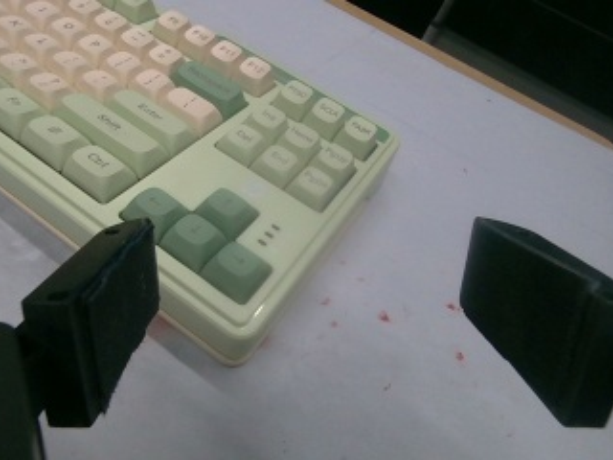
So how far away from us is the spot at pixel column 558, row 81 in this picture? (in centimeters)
149.2
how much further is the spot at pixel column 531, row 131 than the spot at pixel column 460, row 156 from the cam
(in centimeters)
7.0
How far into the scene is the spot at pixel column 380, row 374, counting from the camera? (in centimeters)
16.9
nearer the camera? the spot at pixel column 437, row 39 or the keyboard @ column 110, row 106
keyboard @ column 110, row 106
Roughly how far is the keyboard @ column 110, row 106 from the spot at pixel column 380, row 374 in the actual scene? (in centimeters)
16.2
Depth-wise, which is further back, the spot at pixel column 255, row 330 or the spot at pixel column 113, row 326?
spot at pixel column 255, row 330
